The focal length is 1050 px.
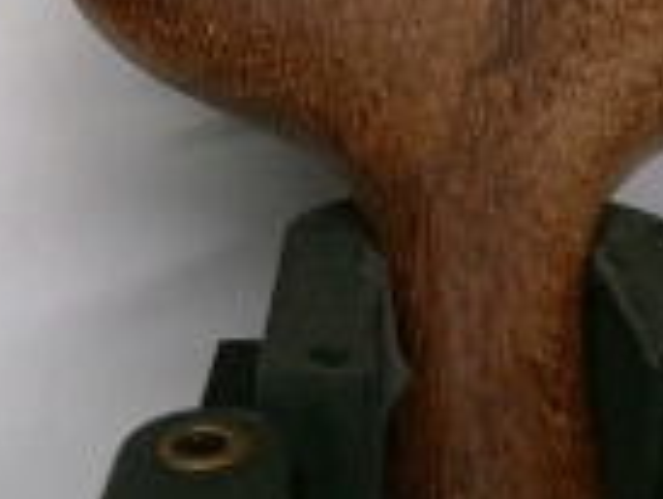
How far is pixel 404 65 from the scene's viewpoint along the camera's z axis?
9.3 centimetres

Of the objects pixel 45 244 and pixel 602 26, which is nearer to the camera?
pixel 602 26

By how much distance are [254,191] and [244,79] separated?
41mm

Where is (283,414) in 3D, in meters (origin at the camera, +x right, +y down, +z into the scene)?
(-0.003, 0.012, 0.077)

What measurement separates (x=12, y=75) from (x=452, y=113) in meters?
0.07

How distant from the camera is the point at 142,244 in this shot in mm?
131

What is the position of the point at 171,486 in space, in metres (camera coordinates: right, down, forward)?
(-0.010, 0.016, 0.069)

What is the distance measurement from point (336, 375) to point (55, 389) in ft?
0.19

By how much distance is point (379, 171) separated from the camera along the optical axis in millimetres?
94

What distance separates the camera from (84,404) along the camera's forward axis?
123 mm

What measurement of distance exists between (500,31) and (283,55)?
0.063 feet

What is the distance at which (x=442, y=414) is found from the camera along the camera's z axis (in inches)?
3.46

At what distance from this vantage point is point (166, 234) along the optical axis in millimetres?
132

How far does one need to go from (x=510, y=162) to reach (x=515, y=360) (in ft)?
0.06

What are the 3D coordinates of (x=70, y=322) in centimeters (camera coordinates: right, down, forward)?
(-3.1, 0.9, 12.7)

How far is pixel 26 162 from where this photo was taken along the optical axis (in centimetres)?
13.5

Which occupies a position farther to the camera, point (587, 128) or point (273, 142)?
point (273, 142)

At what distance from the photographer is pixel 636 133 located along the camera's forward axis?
0.09 meters

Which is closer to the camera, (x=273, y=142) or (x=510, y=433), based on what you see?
(x=510, y=433)

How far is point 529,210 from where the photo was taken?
0.300ft
